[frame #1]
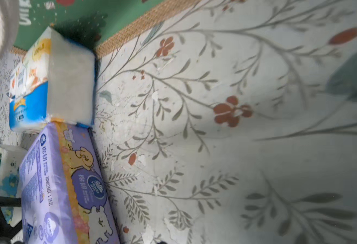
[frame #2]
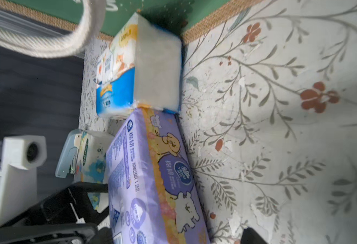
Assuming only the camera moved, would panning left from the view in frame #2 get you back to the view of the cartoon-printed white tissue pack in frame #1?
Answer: no
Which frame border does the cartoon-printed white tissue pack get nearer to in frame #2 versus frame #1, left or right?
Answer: right
